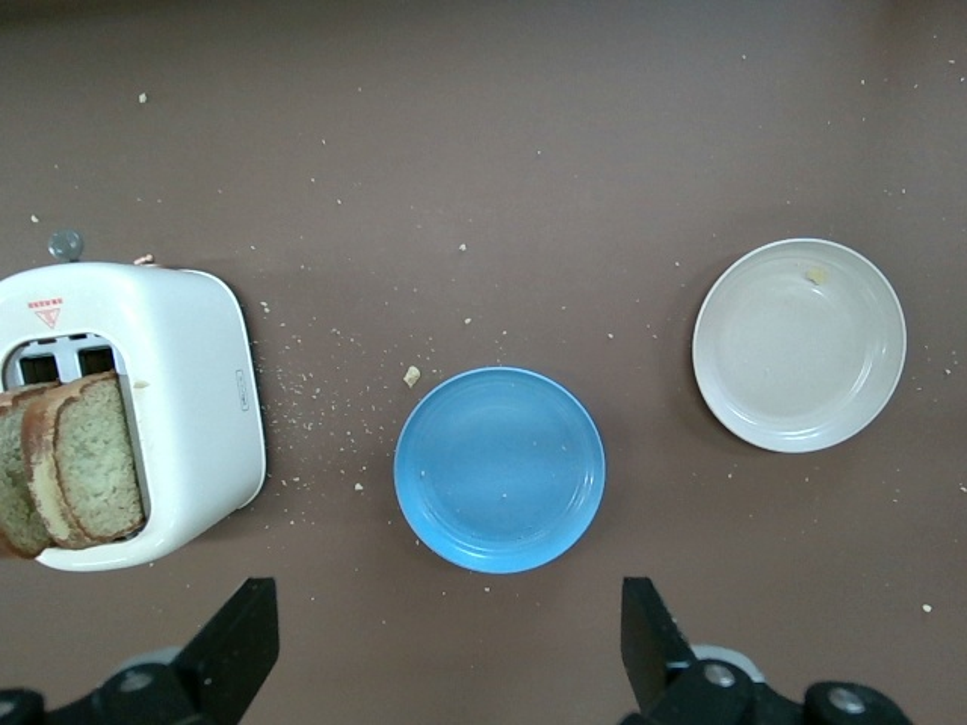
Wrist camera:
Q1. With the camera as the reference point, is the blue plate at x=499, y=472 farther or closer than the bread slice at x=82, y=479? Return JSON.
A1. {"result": "farther"}

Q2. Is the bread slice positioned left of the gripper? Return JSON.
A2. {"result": true}

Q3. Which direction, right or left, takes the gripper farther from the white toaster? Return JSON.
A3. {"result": "right"}

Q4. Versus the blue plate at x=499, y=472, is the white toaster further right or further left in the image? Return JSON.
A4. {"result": "left"}

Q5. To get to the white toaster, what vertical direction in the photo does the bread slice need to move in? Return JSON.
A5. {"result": "up"}

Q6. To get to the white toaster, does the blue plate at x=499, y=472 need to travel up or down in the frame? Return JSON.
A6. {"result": "up"}

